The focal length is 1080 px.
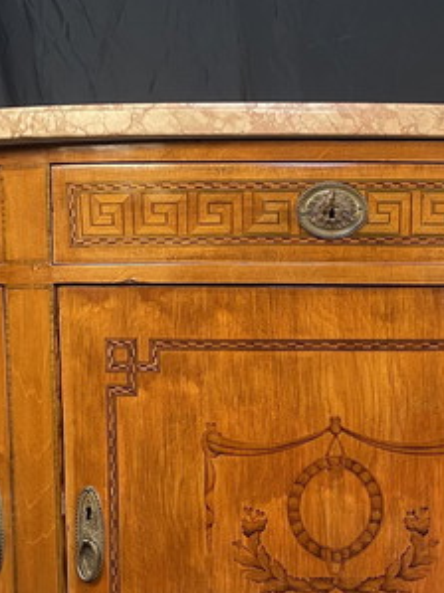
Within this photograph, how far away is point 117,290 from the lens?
4.15ft

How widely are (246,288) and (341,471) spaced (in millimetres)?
236

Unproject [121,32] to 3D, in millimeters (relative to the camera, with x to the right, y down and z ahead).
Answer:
(-229, -612, 2664)

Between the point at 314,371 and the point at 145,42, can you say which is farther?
the point at 145,42

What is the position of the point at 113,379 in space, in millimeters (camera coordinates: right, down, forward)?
(-124, 97, 1264)

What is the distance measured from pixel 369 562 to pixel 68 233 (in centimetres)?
52

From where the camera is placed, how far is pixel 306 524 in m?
1.23

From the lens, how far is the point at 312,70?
103 inches

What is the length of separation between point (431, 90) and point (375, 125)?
4.69ft

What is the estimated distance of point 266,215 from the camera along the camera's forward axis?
1.24m

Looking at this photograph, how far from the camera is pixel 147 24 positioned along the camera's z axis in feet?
8.73

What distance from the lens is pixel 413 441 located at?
122cm

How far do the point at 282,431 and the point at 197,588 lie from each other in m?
0.21

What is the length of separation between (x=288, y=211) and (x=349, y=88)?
143cm

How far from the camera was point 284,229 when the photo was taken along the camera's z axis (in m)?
1.23

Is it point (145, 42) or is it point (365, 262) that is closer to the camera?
point (365, 262)

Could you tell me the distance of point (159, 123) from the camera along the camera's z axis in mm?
1237

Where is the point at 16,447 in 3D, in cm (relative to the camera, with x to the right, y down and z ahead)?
(-24, 18, 130)

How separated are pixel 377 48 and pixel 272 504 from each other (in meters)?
1.61

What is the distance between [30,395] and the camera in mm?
1291

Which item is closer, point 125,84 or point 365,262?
point 365,262
